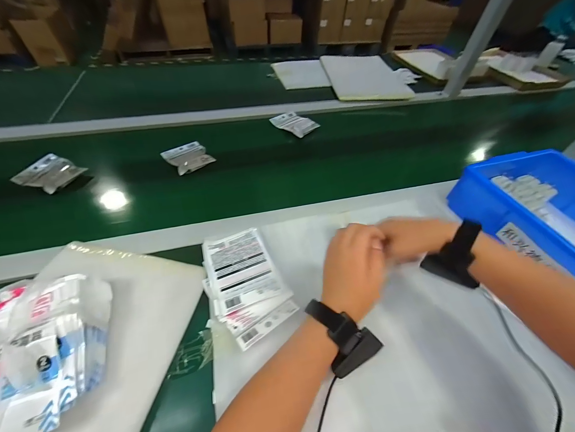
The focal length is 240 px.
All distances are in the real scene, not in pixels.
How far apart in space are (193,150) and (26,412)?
548 millimetres

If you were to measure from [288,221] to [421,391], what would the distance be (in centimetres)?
33.2

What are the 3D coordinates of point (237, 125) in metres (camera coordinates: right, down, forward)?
(-0.207, -0.377, 1.009)

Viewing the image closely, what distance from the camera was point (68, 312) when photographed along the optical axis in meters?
0.307

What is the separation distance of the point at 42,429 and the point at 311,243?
40.0 cm

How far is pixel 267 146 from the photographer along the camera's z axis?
3.524 feet

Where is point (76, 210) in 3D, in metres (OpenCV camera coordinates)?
(-0.543, -0.015, 0.624)

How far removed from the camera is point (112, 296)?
14.63 inches

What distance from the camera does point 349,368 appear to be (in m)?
0.309

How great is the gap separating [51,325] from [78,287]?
0.049 metres

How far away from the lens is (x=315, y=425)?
0.954 feet

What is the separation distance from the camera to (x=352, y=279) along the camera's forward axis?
0.973 ft

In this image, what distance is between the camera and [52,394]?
27.4cm

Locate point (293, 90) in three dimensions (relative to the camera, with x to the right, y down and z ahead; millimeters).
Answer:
(24, -465, 903)

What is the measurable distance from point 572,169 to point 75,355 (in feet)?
2.911

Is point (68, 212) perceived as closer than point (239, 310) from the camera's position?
No

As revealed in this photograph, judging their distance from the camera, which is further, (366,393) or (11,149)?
(11,149)

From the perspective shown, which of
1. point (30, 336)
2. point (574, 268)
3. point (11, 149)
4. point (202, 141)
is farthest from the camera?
point (202, 141)

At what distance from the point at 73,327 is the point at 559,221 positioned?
87.6 centimetres

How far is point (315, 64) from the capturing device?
103.0cm

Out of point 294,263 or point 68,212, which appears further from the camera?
point 68,212

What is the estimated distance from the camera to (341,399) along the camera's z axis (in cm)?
30.9

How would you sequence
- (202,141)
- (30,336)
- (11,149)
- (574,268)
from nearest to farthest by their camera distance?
(30,336) → (574,268) → (11,149) → (202,141)
